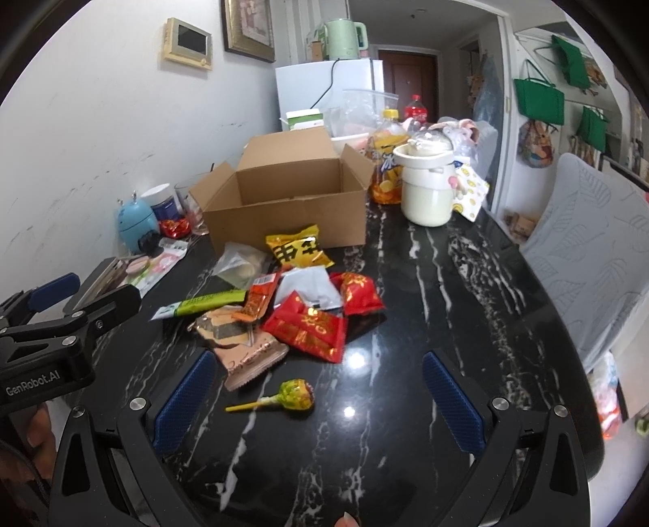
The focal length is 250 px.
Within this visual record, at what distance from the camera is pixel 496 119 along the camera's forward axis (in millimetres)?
1357

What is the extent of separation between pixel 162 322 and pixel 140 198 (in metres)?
0.344

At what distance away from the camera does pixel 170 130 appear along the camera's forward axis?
19.50 inches

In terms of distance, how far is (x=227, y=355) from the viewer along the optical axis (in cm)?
20.5

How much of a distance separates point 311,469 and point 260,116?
1268mm

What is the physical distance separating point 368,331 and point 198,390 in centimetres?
18.8

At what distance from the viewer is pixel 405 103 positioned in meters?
2.976

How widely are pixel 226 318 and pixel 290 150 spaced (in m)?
0.458

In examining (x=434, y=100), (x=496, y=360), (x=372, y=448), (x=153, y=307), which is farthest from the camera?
(x=434, y=100)

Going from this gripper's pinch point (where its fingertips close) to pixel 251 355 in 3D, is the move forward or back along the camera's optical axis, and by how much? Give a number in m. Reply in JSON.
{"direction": "forward", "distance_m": 0.076}

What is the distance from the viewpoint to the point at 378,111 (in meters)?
0.638

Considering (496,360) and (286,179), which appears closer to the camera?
(496,360)

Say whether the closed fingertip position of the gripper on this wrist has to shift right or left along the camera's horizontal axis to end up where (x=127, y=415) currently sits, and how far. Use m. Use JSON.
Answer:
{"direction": "left", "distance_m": 0.062}

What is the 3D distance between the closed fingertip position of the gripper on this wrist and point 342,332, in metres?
0.117

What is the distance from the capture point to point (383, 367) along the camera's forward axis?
0.695ft

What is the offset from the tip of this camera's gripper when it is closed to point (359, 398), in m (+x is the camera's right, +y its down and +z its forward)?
(0.033, 0.066, 0.061)

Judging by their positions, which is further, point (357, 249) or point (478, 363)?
point (357, 249)

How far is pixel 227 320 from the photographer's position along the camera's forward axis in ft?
0.798

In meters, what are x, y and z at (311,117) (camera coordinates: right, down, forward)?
(-0.028, -0.561, 0.751)

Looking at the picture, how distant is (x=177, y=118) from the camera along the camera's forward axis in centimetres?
50.8

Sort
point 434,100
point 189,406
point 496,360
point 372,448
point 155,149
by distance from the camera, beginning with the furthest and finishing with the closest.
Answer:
point 434,100, point 155,149, point 496,360, point 372,448, point 189,406

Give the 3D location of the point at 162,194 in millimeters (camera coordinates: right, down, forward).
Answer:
(-343, -180, 448)

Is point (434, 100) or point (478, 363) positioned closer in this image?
point (478, 363)

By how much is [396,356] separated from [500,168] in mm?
2165

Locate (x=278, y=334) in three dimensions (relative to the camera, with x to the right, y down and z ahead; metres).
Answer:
(-0.038, 0.054, 0.226)

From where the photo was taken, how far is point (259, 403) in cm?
18.6

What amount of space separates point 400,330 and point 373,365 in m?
0.051
